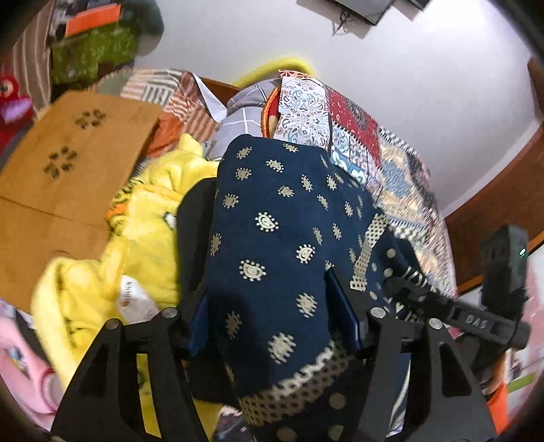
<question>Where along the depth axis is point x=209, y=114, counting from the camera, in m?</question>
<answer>0.589 meters</answer>
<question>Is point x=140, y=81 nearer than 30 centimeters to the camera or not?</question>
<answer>No</answer>
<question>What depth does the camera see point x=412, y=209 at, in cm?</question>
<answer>47.7 centimeters</answer>
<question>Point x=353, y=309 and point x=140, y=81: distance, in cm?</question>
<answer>78.5 centimeters</answer>
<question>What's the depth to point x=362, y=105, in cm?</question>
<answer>110.8 centimeters</answer>
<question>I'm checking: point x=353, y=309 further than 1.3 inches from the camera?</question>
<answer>Yes</answer>
